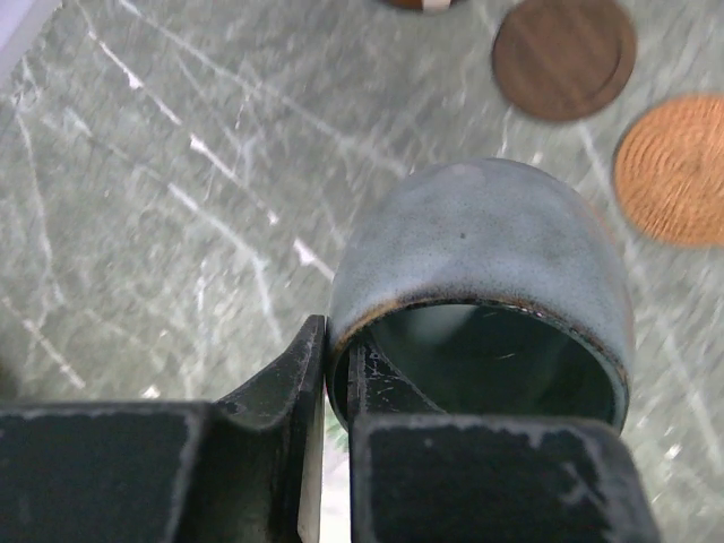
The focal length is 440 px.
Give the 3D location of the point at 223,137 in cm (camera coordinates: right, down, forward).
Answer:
(-10.5, -10.5, 33.9)

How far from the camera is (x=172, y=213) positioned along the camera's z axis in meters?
0.351

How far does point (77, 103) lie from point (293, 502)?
404 mm

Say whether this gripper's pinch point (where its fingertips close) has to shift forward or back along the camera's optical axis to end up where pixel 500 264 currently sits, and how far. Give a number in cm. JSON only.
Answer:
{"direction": "back", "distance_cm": 4.8}

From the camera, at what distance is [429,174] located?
0.133 m

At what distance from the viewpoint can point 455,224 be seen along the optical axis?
0.111 meters

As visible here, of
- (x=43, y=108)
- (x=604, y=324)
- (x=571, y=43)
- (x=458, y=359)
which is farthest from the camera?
(x=43, y=108)

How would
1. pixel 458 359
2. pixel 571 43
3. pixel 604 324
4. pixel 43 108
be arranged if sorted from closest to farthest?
pixel 604 324 → pixel 458 359 → pixel 571 43 → pixel 43 108

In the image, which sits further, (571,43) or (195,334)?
(195,334)

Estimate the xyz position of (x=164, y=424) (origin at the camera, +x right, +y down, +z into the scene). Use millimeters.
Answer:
(-15, 11, 33)

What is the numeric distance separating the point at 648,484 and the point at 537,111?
10.76 inches

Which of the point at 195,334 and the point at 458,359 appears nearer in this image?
the point at 458,359

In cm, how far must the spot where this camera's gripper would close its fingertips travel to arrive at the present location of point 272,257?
20.6

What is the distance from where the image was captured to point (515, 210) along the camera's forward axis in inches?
4.40

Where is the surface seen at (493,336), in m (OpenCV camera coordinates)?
(0.050, 0.023, 0.167)

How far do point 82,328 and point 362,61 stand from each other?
12.44 inches

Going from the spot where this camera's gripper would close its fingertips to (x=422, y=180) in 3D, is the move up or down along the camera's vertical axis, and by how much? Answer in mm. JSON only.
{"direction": "up", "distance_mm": 47}

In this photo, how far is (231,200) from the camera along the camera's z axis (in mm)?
342

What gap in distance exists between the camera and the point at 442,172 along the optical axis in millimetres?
129

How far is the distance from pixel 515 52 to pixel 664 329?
21.4 cm

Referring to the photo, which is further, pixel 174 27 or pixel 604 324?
pixel 174 27

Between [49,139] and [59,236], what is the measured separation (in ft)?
0.264

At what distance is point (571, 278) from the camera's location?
10.2 centimetres

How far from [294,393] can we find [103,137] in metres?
0.360

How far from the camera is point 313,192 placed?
33.1cm

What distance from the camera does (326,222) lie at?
13.07 inches

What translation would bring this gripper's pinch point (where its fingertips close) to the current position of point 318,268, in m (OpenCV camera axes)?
(-0.033, -0.023, 0.187)
